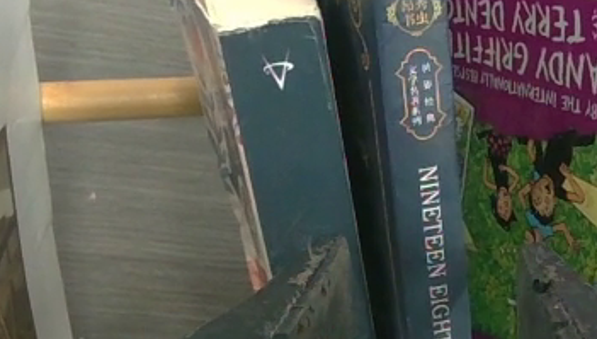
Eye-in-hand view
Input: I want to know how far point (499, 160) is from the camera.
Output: Roughly 23.8 cm.
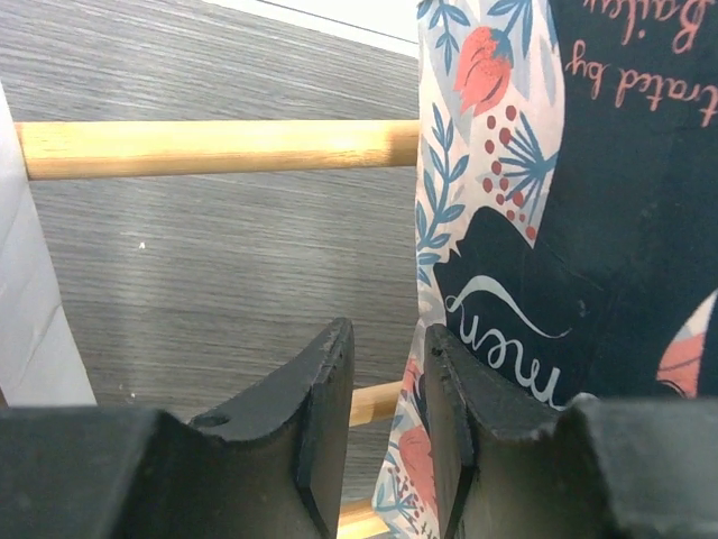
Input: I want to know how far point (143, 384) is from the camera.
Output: Roughly 23.2 cm.
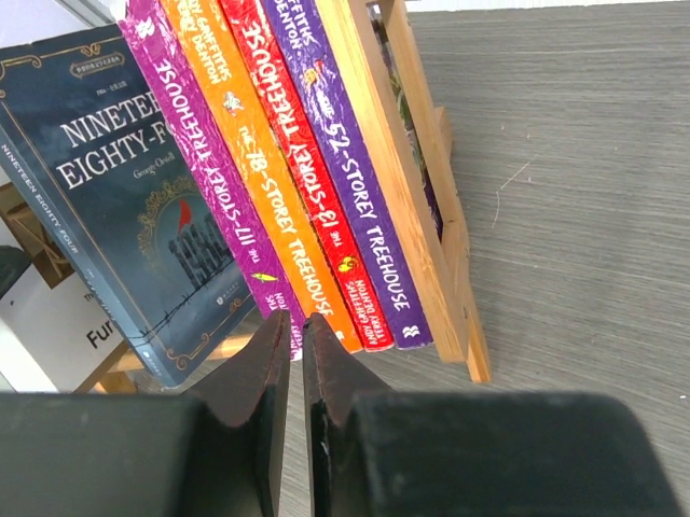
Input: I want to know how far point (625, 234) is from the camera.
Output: Roughly 32.4 cm.
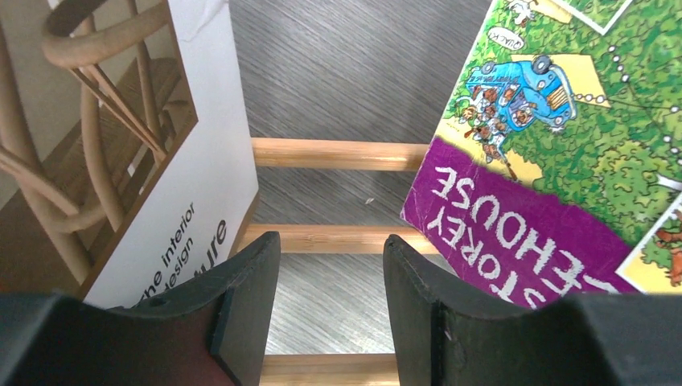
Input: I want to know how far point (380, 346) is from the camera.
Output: Roughly 22.7 cm.
